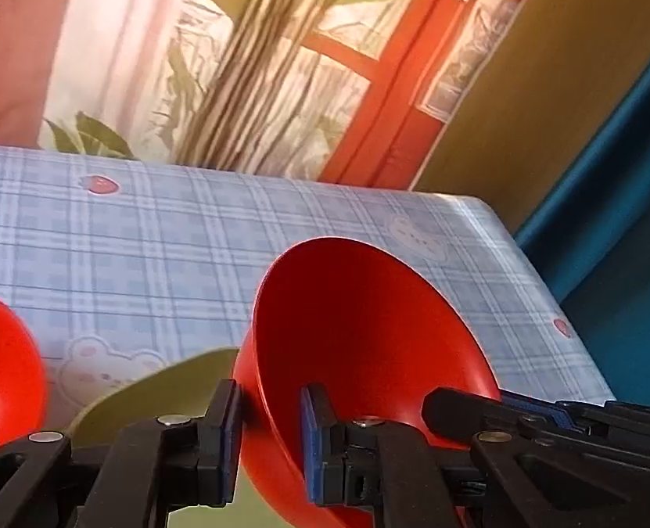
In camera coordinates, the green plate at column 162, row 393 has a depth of 248 mm.
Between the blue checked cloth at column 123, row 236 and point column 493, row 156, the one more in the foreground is the blue checked cloth at column 123, row 236.
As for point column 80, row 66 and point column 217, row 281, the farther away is point column 80, row 66.
